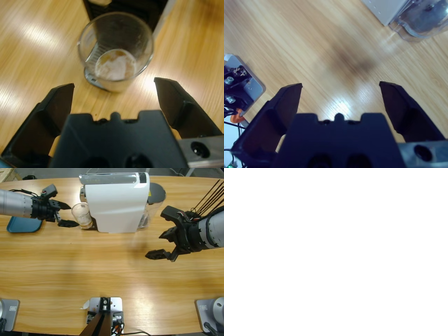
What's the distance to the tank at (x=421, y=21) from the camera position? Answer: The camera is 0.131 meters from the tank at (x=421, y=21).
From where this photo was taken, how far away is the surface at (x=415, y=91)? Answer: About 0.206 meters.
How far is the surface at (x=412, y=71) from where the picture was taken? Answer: I'd say 0.200 meters.
